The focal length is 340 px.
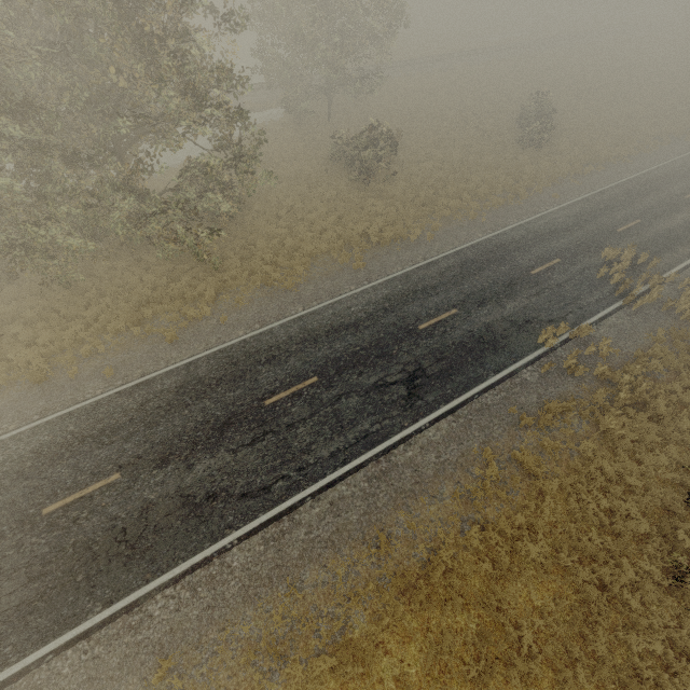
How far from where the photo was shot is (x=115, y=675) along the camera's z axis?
865 centimetres

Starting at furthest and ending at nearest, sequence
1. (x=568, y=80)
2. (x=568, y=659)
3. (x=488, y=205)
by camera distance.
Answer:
(x=568, y=80) > (x=488, y=205) > (x=568, y=659)

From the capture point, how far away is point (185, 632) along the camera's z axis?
9.16 m

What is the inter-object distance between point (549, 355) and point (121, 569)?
56.1 ft

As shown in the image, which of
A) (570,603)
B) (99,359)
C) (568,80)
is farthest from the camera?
(568,80)

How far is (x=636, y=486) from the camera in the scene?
11734 millimetres

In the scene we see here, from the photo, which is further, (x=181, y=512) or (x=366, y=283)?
(x=366, y=283)

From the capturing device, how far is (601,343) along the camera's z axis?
14930mm

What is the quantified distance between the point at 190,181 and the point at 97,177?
195 inches

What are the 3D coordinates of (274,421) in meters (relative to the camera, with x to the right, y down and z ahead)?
(-2.59, 2.79, 12.66)

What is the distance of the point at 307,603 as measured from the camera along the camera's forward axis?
957 centimetres

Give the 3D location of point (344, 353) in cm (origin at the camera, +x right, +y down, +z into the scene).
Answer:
(-2, 34, 1460)

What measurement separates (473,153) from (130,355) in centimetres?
2694

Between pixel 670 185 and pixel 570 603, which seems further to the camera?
pixel 670 185

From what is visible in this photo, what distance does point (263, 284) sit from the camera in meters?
17.7

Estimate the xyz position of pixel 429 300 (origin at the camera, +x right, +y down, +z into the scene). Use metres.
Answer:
(4.07, -2.15, 16.61)

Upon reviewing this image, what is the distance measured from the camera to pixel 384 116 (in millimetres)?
31297

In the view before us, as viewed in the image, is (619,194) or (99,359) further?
(619,194)

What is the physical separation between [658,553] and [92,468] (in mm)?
18032

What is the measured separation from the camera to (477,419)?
13.0 meters

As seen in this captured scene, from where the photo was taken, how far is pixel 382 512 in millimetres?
11008

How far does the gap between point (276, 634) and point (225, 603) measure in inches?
64.0

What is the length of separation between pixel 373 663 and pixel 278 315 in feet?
41.8
